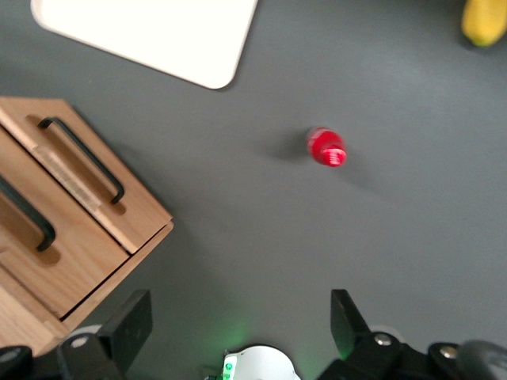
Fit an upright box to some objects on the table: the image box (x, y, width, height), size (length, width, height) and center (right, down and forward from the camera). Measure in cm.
- red bottle: [307, 127, 40, 40]; [4.3, 4.0, 18.6]; [10.6, -7.7, 47.7] cm

